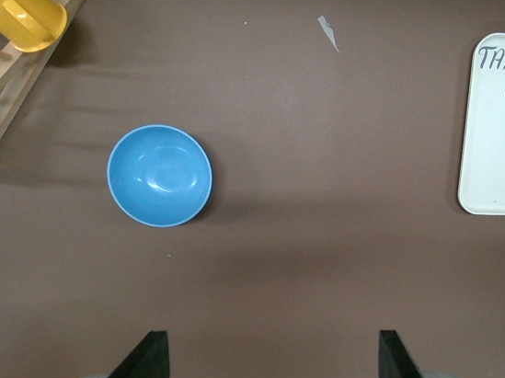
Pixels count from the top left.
[request] Am I right that the blue bowl is wider than 9 cm? Answer in JSON.
[reply] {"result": true}
